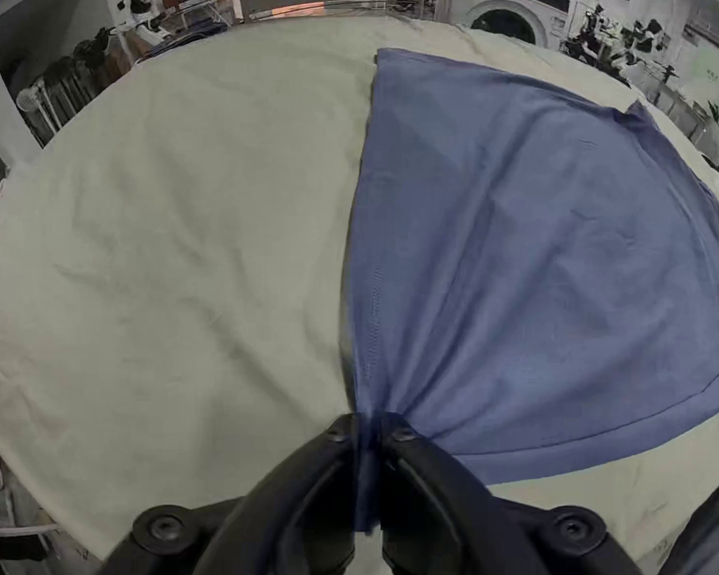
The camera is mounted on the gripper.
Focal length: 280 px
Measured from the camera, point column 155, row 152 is 8.0 inches away.
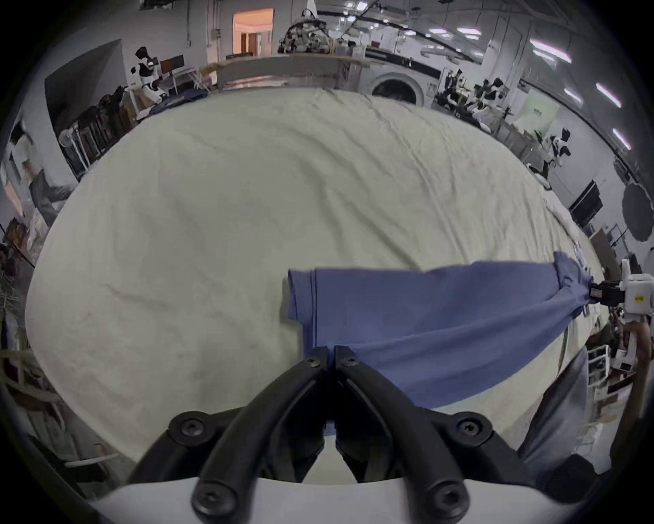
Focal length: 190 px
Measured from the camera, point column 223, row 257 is 6.9 inches away.
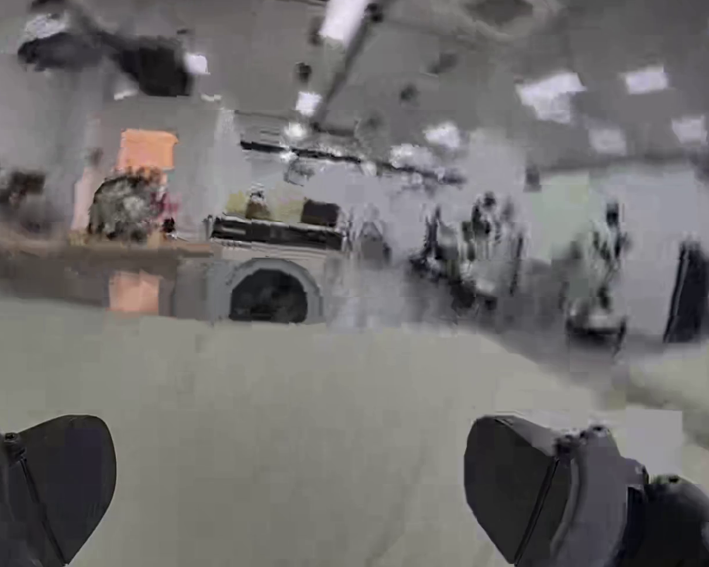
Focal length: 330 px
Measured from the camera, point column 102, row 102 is 172.4 inches away.
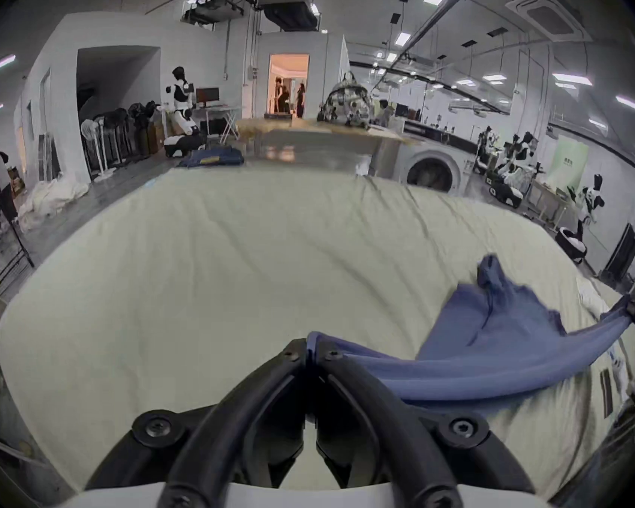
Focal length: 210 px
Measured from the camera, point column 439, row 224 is 22.7 inches away.
